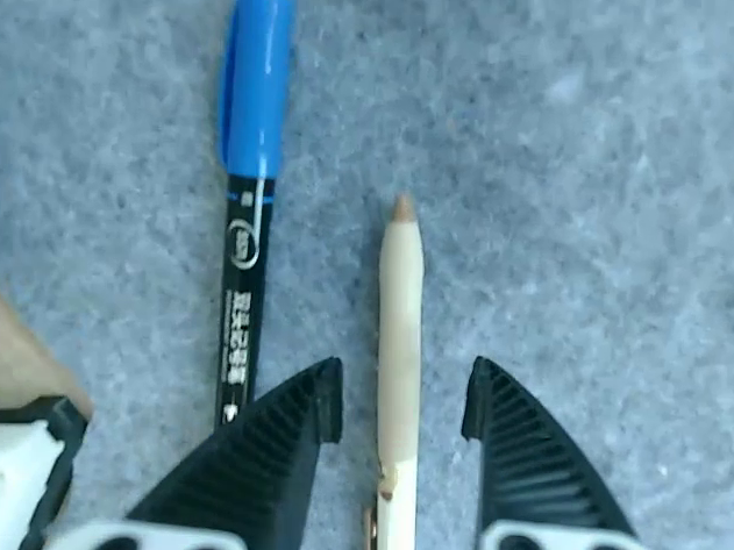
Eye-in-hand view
Depth estimate for the point at x=4, y=27, please. Report lengths in cm.
It's about 12 cm away.
Is the pale pencil seen at x=399, y=288 less than 20 cm out from the lens? True or false?
true
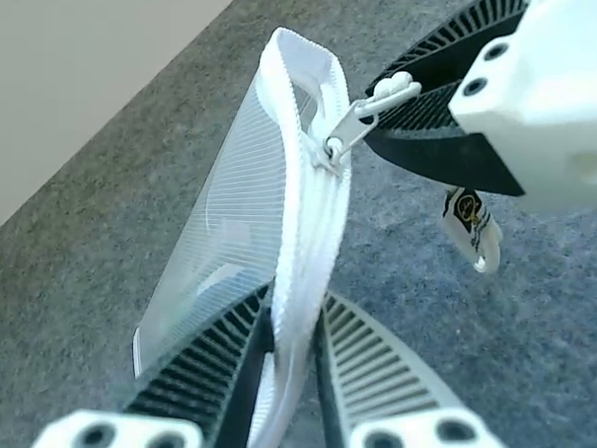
Depth estimate for the point at x=373, y=118, please. Report lengths in cm.
It's about 15 cm away.
Is the point at x=1, y=239 less than 110 cm out from the lens? True or false?
true
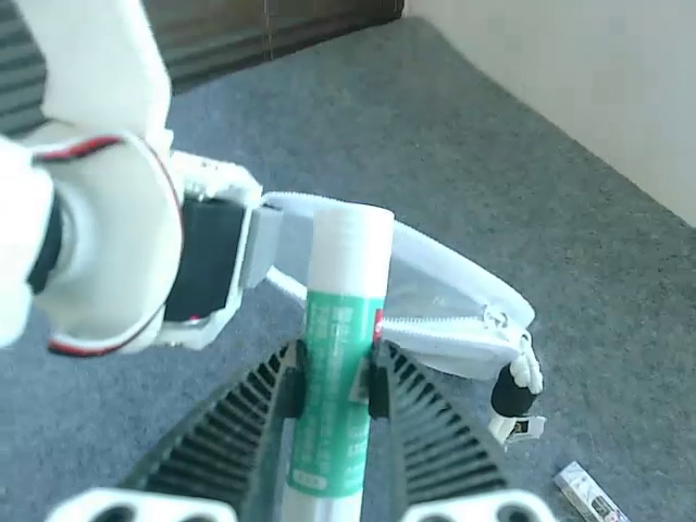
Depth estimate for the point at x=236, y=388, please. Report lengths in cm.
It's about 11 cm away.
Is the glue stick seen at x=343, y=325 less than 6 cm out from the lens? True or false?
false
